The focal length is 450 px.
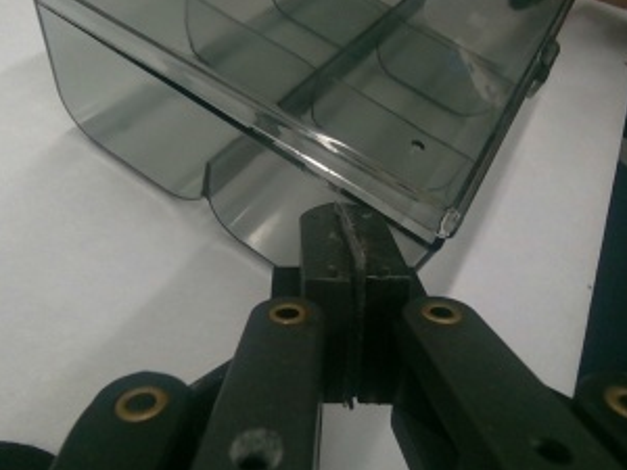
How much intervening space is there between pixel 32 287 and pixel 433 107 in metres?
0.168

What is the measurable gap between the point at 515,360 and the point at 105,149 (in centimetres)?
13.3

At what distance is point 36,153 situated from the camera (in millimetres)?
137

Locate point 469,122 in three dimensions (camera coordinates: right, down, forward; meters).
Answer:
(0.067, -0.049, 0.199)

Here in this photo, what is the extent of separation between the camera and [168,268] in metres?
0.127

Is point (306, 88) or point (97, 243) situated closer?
point (97, 243)

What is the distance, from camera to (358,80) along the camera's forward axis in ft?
0.646

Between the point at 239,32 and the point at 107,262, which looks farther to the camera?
the point at 239,32

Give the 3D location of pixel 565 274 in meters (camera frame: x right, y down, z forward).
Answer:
(0.089, 0.014, 0.165)

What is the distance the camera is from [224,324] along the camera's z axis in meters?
0.121

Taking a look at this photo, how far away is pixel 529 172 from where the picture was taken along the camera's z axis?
19.5cm

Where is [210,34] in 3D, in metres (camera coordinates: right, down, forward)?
(-0.044, -0.084, 0.187)

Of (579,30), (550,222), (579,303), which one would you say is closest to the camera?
(579,303)

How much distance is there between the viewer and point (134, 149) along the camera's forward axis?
5.26 inches

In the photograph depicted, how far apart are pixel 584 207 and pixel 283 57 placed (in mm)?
140

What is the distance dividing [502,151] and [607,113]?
0.089 meters

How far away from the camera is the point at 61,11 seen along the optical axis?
108 millimetres

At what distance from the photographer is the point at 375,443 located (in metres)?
0.114

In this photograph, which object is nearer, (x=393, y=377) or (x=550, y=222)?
(x=393, y=377)

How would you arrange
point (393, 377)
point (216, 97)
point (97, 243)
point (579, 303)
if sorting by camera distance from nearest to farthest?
point (393, 377), point (216, 97), point (97, 243), point (579, 303)

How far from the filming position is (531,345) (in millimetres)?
143

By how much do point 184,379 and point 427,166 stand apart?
0.381ft

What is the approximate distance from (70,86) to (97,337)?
0.073 metres
